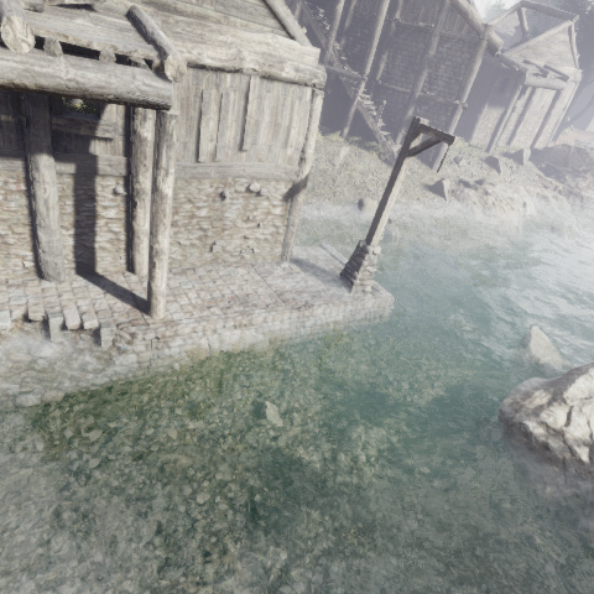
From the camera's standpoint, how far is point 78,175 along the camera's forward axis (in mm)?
8730

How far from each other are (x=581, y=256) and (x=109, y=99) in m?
24.3

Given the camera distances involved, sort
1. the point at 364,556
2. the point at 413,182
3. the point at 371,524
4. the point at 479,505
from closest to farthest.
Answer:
the point at 364,556, the point at 371,524, the point at 479,505, the point at 413,182

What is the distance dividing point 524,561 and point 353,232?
42.3 ft

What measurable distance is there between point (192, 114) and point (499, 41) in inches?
763

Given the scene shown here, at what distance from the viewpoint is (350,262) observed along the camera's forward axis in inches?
508

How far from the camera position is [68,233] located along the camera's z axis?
9235 mm

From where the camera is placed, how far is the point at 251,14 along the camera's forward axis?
29.9ft

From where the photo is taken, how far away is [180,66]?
22.3ft

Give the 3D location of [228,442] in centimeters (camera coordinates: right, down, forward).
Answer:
(-150, 315, 826)

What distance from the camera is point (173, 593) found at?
575 centimetres

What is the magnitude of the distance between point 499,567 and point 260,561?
4509 millimetres

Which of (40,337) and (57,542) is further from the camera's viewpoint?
(40,337)

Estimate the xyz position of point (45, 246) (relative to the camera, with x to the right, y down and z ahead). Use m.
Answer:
(-5.87, -1.15, 8.83)

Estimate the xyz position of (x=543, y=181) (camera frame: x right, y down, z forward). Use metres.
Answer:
(16.75, -7.80, 29.19)

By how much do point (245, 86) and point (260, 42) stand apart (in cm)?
94

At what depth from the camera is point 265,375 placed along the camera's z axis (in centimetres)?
1015

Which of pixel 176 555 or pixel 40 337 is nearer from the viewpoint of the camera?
pixel 176 555

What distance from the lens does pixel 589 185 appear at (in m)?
28.5

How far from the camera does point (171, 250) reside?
36.4ft

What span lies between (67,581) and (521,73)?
34223 mm

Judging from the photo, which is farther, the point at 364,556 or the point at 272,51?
the point at 272,51

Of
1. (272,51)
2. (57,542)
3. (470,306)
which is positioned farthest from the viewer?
(470,306)
